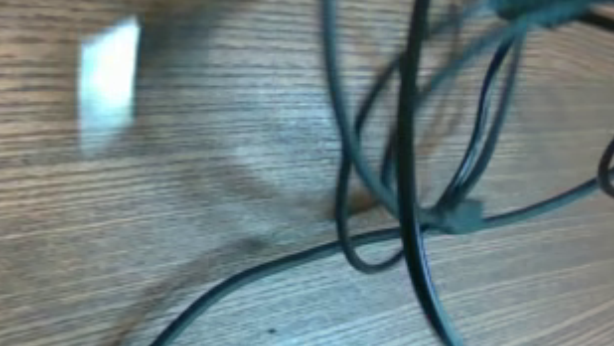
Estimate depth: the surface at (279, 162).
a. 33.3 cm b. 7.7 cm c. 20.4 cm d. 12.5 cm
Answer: c.
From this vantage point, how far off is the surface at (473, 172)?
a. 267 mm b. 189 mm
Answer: a.
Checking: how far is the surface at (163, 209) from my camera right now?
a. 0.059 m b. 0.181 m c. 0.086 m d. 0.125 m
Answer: b.
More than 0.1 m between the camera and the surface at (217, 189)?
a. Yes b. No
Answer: a.
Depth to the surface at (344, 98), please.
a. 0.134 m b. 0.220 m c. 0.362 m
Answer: b.
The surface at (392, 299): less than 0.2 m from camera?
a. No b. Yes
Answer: a.
